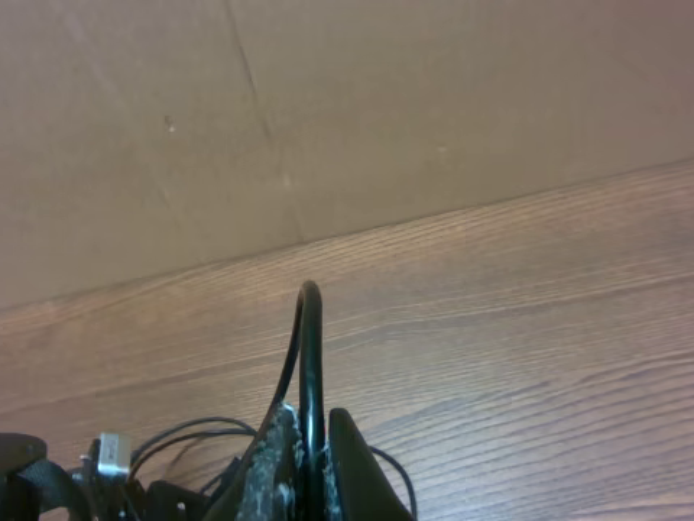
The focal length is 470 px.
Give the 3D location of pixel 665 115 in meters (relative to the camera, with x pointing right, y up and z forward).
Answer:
(0.385, 0.176, 0.583)

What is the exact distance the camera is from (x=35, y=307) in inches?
26.33

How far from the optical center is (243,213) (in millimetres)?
600

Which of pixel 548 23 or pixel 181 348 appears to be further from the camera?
pixel 181 348

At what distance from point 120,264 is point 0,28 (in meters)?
0.323

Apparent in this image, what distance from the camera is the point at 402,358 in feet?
1.750

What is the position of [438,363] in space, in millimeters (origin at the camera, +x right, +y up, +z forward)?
(100, -114, 523)

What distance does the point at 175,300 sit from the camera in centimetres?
63.6

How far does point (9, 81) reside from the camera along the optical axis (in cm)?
42.3

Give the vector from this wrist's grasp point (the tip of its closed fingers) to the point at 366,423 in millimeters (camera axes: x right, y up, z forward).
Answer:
(25, -136, 400)

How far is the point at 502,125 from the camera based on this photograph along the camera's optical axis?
557 mm

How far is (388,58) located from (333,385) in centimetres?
35.1

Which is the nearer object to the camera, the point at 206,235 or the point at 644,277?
the point at 644,277

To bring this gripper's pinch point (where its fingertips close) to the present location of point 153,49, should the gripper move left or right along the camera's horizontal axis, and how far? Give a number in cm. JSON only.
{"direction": "left", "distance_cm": 17.5}

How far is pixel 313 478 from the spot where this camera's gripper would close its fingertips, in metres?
0.018

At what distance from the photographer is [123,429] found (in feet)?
1.741

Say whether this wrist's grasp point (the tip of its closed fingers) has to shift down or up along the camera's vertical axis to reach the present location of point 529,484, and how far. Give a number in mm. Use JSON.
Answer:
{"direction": "down", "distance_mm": 171}

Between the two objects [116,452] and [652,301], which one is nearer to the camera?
[116,452]

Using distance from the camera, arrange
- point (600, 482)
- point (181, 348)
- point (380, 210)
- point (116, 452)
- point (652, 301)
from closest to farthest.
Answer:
point (116, 452)
point (600, 482)
point (652, 301)
point (181, 348)
point (380, 210)

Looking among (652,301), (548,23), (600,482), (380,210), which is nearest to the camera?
(600,482)

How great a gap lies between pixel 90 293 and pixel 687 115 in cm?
82.7

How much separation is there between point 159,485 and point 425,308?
0.344m

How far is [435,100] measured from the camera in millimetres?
517

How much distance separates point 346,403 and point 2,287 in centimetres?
51.5

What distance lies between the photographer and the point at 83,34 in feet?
1.322

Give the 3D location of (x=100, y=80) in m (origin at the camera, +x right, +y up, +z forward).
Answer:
(-0.239, 0.174, 0.438)

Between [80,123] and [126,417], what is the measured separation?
1.099 feet
